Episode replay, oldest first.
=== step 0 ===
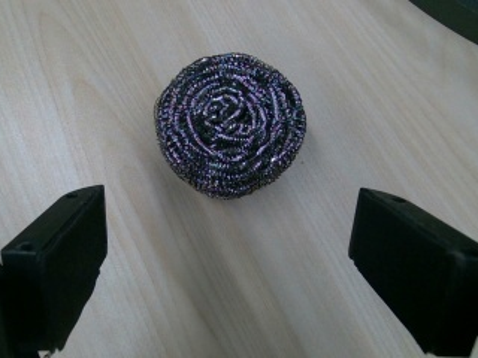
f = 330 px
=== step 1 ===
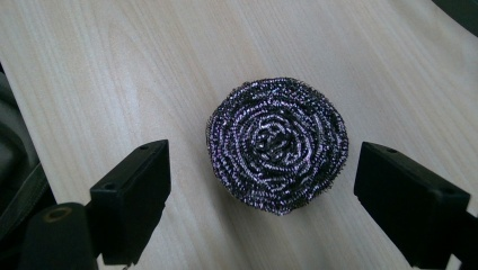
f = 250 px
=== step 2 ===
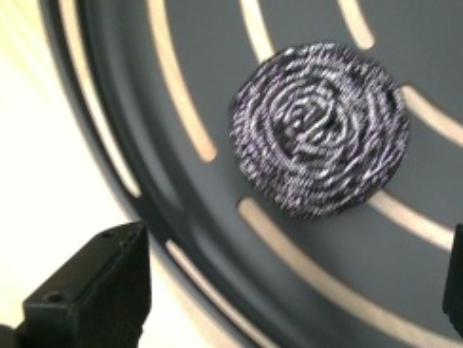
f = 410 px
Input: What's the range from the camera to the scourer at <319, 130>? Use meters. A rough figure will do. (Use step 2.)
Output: 0.13 m
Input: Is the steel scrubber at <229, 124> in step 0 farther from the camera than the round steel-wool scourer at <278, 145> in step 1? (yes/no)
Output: yes
